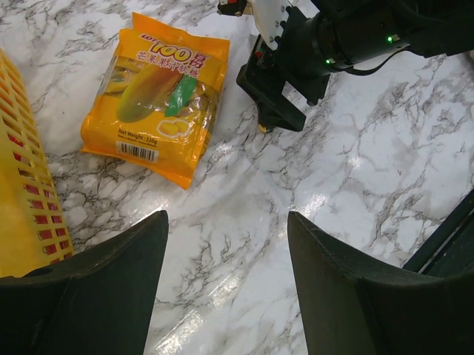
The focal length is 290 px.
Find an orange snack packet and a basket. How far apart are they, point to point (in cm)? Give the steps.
Orange snack packet: at (150, 118), depth ≈ 31.7 cm
Basket: at (35, 240), depth ≈ 24.2 cm
Difference across the image ≈ 14.1 cm
Depth difference = 31.7 − 24.2 = 7.5 cm
Total distance = √(difference across the image² + depth difference²) = √(14.1² + 7.5²) = 16.0 cm
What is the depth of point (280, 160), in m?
0.419
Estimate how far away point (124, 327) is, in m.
0.094
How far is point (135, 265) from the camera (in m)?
0.103
